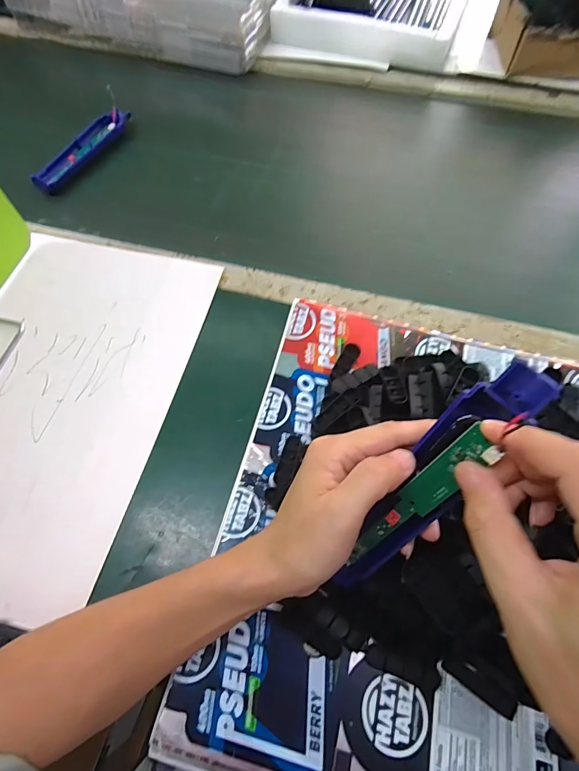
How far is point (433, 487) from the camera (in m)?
0.229
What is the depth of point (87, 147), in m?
0.538
